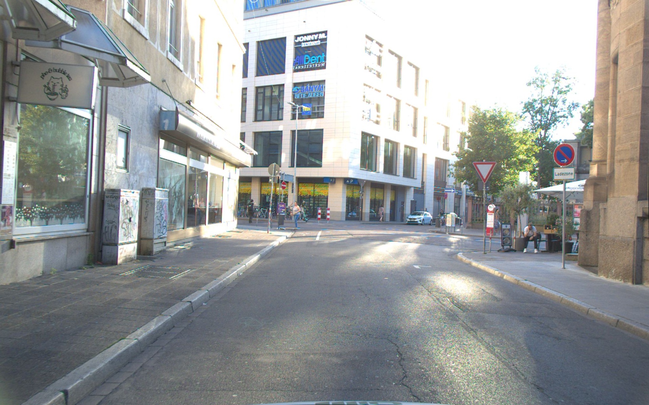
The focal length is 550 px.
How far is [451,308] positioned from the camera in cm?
821

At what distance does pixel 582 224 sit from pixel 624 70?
4.66 metres

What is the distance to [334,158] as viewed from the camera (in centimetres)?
4984

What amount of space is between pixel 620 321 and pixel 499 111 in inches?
1520

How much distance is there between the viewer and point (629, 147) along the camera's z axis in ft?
39.2

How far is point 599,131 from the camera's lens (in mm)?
15457

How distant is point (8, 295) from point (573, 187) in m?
20.9

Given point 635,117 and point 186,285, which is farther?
point 635,117

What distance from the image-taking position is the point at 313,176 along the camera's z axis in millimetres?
51119

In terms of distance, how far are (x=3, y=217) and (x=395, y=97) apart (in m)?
52.0

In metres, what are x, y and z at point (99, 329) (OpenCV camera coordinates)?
(-2.47, 1.33, 5.87)

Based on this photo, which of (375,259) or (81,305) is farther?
(375,259)

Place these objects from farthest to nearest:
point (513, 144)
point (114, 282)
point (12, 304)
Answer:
point (513, 144), point (114, 282), point (12, 304)

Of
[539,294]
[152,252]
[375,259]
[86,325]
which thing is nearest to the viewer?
[86,325]

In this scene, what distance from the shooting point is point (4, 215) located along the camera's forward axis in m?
7.87

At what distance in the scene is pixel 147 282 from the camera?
9085 mm

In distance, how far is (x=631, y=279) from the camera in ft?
38.1

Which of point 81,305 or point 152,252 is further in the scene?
point 152,252

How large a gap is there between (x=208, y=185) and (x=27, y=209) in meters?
10.3

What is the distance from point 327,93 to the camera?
5043 centimetres

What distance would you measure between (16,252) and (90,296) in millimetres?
1538

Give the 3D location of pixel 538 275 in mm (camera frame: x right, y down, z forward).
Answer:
(4593, 1612, 12033)

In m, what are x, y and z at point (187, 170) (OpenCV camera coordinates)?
(-4.58, -0.89, 17.51)
